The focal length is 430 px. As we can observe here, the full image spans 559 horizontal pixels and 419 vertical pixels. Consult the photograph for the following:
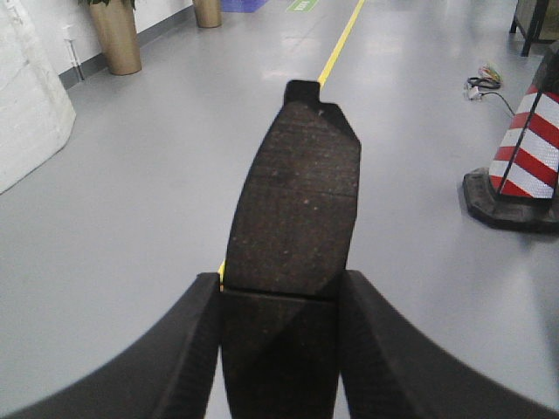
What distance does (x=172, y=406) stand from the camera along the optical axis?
6.1cm

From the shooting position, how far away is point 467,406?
6.2 cm

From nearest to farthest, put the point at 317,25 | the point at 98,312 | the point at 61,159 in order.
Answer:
the point at 98,312 → the point at 61,159 → the point at 317,25

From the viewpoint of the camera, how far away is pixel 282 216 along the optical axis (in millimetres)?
127

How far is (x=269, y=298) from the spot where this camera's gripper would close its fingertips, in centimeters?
0.7

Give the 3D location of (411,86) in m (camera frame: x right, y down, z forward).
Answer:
(0.869, -0.709, 2.822)

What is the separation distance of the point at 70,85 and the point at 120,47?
446mm

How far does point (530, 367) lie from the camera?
119.0cm

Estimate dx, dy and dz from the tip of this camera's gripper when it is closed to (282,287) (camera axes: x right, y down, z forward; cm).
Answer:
(0.1, -0.3, 0.7)

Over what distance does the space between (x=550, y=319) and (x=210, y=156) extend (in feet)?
5.153

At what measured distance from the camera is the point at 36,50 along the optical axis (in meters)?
2.233

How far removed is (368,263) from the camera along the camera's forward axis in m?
1.533

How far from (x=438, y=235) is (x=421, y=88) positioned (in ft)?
4.785

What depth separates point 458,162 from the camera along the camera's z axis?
2057 mm

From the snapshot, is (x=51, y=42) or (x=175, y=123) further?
(x=51, y=42)

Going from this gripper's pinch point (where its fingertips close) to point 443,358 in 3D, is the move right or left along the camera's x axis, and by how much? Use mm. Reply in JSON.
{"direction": "right", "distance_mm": 29}

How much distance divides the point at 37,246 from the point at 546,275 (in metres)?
1.837

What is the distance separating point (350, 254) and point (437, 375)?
1526 mm

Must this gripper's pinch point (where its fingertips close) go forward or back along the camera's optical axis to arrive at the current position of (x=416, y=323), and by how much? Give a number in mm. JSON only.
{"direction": "forward", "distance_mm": 1198}

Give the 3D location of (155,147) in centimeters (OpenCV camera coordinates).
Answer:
(-65.2, -25.3, 229.6)

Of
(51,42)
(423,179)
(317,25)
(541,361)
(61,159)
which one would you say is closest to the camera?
(541,361)

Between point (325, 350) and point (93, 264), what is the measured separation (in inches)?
63.91

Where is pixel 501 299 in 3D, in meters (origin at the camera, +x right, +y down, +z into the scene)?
(0.710, 0.332, 1.383)

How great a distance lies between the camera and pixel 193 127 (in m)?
2.469

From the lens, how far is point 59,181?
2063 millimetres

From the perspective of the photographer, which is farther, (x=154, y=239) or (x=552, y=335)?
(x=154, y=239)
